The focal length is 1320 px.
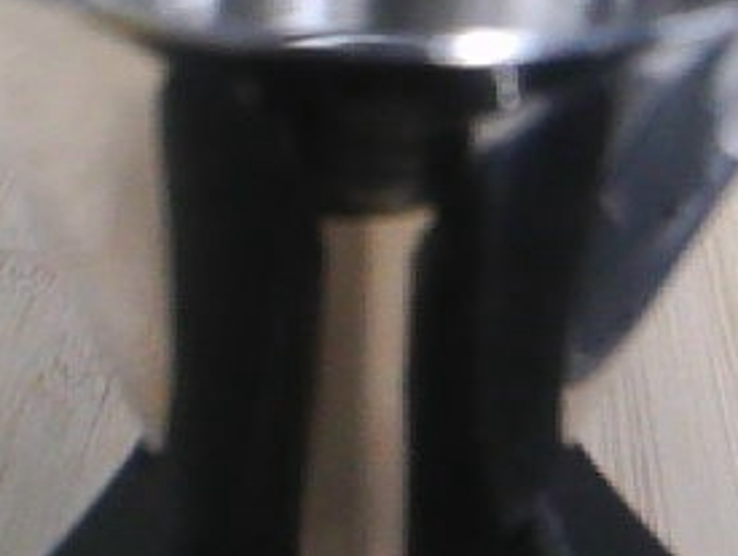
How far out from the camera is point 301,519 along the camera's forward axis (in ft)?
0.245

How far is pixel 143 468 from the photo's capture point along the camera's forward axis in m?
0.086

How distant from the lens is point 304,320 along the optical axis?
0.066 metres

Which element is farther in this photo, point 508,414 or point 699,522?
point 699,522

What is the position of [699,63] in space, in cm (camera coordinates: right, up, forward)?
(1.6, 1.0, 6.4)

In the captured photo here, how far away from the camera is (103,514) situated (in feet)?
0.266

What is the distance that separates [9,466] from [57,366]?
0.071ft

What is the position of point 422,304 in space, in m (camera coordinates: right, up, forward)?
(0.003, -0.001, 0.065)

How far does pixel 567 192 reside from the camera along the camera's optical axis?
0.064m

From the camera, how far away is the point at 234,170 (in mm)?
60

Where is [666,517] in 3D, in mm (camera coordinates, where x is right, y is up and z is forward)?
(48, -38, 223)

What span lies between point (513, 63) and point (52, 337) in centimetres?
18.9

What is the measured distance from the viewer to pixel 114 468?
216 mm

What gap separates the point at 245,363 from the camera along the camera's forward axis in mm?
69

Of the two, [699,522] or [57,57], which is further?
[699,522]

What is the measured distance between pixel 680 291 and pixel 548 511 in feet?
0.619

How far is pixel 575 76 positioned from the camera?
5.9 centimetres

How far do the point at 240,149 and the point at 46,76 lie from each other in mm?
12
